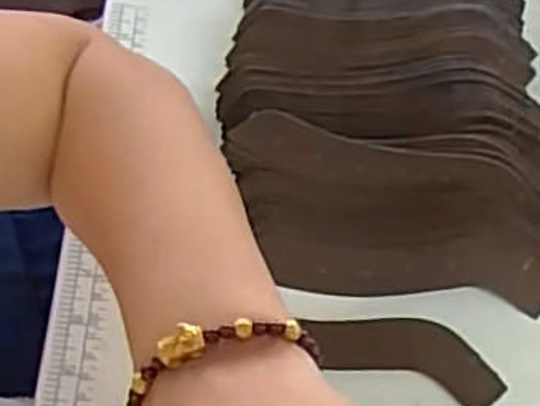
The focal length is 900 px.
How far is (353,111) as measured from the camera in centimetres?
48.2

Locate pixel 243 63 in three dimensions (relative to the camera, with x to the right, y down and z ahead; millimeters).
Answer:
(-15, -77, 494)

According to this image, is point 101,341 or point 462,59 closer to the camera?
point 101,341

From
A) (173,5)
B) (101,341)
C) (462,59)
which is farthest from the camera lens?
(173,5)

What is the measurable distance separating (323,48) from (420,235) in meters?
0.12

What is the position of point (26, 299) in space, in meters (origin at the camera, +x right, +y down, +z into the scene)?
(-0.225, 0.089, 0.833)

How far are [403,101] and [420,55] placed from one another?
29 millimetres

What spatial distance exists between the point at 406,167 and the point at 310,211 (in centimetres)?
5.6

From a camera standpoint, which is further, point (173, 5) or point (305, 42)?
point (173, 5)

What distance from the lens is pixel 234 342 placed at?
24.2cm

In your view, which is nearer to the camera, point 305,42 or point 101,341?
point 101,341

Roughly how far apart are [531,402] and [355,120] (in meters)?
0.17

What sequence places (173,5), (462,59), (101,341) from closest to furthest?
(101,341) → (462,59) → (173,5)

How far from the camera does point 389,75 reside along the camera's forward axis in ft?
1.59

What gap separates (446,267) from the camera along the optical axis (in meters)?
0.47

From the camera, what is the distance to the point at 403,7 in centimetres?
51.0

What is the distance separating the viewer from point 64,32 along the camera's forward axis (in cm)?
35.7

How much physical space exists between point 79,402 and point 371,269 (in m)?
0.16

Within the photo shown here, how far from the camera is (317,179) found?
464 mm

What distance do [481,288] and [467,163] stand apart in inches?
2.57

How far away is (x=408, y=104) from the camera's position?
0.48m

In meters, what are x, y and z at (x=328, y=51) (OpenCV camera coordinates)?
(0.032, -0.083, 0.492)

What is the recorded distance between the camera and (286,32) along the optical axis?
49.8cm
